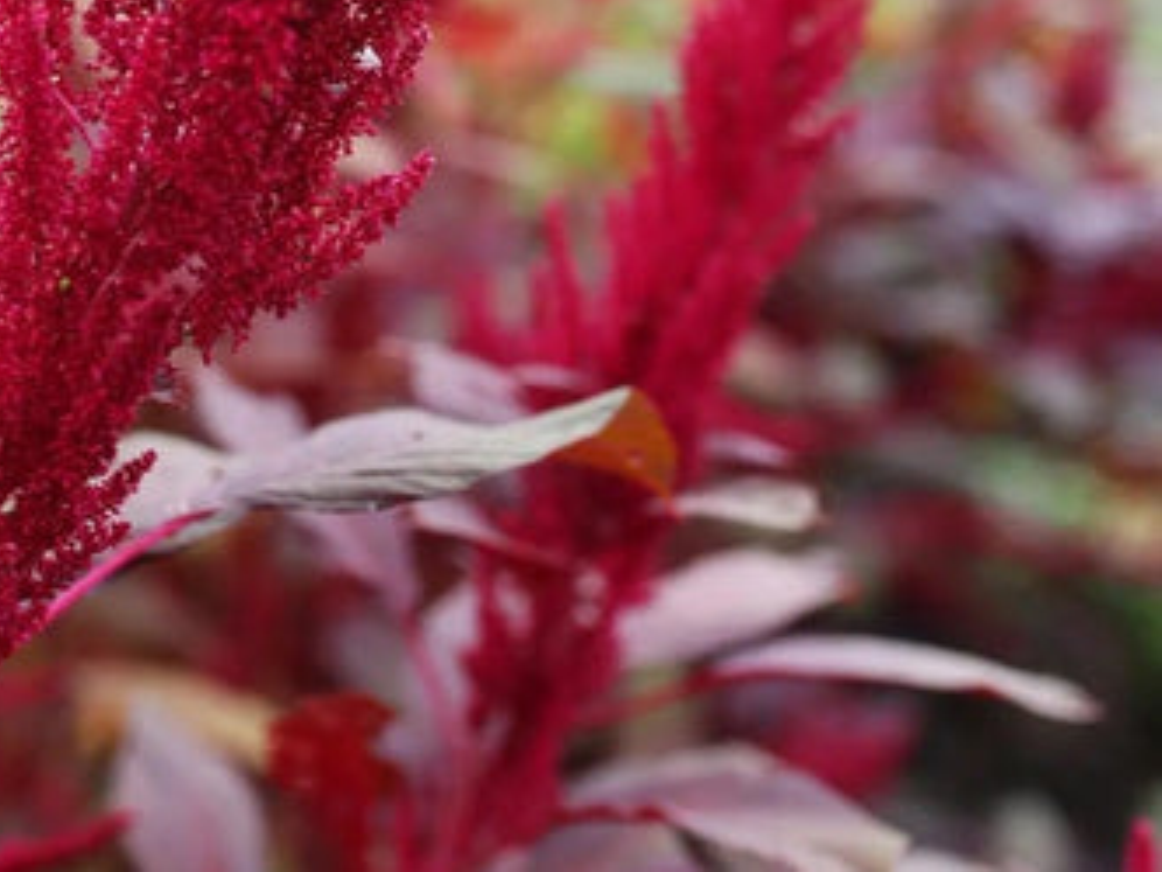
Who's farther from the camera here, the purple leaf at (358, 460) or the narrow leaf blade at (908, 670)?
narrow leaf blade
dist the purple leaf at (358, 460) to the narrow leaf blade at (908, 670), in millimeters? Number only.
182
